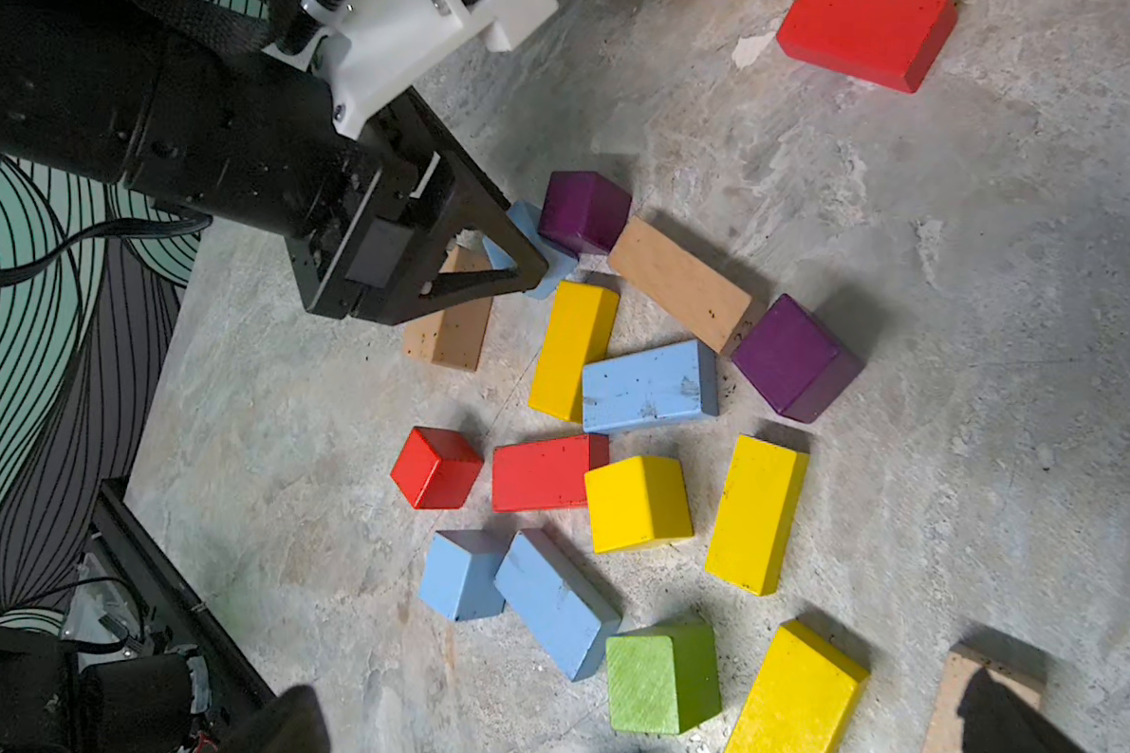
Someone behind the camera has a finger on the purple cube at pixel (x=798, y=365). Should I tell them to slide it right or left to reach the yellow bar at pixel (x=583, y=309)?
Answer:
Left
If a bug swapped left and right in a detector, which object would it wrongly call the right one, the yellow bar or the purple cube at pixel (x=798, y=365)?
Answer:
The yellow bar
